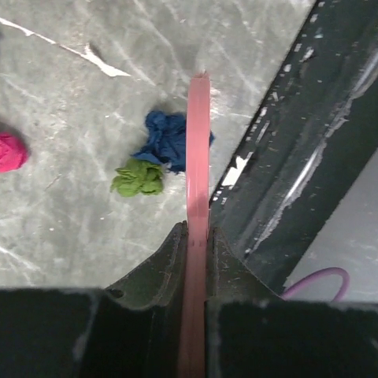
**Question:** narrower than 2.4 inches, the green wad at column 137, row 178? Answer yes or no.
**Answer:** yes

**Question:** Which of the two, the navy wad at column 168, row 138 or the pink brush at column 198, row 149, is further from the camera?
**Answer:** the navy wad

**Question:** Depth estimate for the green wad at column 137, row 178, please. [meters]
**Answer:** around 0.26 meters

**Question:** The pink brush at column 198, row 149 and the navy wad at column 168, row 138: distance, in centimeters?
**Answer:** around 12 centimeters

